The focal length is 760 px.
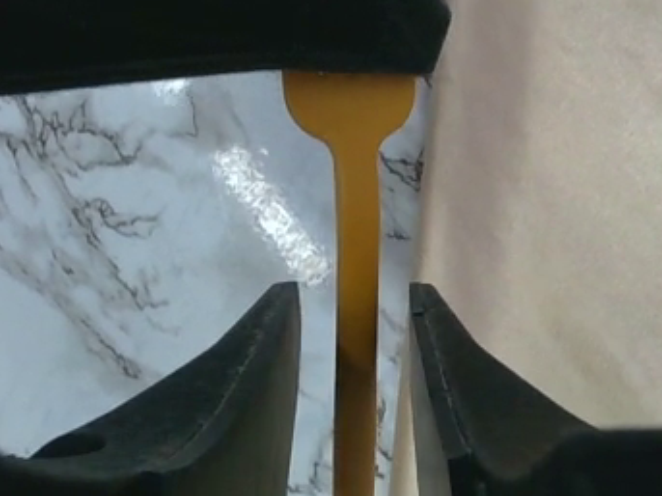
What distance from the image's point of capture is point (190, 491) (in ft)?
0.222

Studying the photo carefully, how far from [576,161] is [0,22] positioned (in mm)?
193

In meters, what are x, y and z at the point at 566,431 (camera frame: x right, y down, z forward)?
(0.025, 0.019, 0.078)

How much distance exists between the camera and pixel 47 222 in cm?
30.2

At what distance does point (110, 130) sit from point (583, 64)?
0.569ft

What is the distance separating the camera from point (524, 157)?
24.7 cm

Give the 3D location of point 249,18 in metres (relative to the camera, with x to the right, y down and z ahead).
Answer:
(-0.012, -0.033, 0.108)

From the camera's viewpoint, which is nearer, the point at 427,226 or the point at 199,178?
the point at 427,226

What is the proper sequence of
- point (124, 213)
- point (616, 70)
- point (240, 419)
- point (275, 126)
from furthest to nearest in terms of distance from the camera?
point (124, 213), point (275, 126), point (616, 70), point (240, 419)

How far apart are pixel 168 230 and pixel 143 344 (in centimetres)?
4.5

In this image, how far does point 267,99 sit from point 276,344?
17.1cm

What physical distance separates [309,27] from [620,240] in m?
0.167

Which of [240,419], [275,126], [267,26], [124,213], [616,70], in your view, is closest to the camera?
[240,419]

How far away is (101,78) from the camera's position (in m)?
0.103

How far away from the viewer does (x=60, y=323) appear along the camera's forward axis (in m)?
0.306

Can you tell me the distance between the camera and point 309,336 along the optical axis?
10.95 inches

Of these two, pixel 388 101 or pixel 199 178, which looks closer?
pixel 388 101

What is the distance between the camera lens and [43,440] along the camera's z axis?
0.315 metres

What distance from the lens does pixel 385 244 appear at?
26.6cm

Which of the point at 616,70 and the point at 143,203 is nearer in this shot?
the point at 616,70

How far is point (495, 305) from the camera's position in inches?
10.07

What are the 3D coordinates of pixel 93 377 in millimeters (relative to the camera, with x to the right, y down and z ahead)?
(-92, 50, 305)

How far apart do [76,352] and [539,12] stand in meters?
0.215
